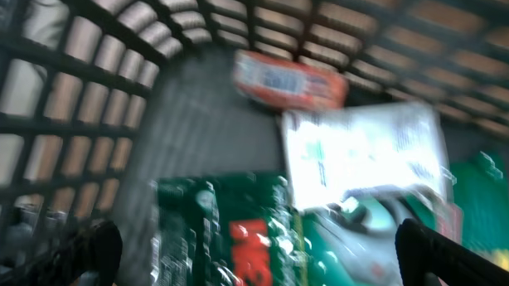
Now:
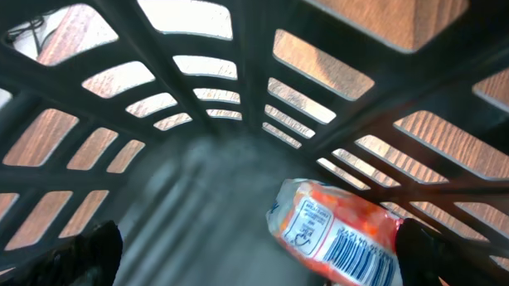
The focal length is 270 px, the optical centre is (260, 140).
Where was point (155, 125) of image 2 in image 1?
[157, 50]
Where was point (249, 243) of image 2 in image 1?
[233, 112]
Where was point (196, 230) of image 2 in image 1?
[199, 113]
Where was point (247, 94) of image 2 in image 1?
[204, 11]
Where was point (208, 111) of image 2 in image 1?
[187, 34]
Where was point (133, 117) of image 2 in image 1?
[144, 42]
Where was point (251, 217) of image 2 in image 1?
[230, 97]
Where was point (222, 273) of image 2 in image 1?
[221, 134]
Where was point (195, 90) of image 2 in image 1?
[175, 18]
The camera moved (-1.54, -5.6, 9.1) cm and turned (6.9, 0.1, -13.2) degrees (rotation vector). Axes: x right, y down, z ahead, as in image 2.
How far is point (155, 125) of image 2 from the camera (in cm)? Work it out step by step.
In image 1: (157, 50)
Lens distortion: small
With the camera's turn undone = (157, 50) rotated by (-6.9, -0.1, 13.2) degrees = (179, 64)
Shift in y = 64 - 125 = -61 px
Pixels from centre = 64 - 140 = -76 px
Depth = (focal length × move down - pixels from centre × move ahead) / shift = (270 × (-5.6) - (-76) × 9.1) / (-61) = (-1512 - (-691.6)) / (-61) = -820.4 / (-61) = 13.4 cm
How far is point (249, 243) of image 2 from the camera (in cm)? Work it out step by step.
In image 1: (233, 112)
Lens distortion: small
With the camera's turn undone = (233, 112) rotated by (-6.9, -0.1, 13.2) degrees = (236, 139)
Shift in y = 139 - 243 = -104 px
Pixels from centre = 139 - 140 = -1 px
Depth = (focal length × move down - pixels from centre × move ahead) / shift = (270 × (-5.6) - (-1) × 9.1) / (-104) = (-1512 - (-9.1)) / (-104) = -1502.9 / (-104) = 14.5 cm
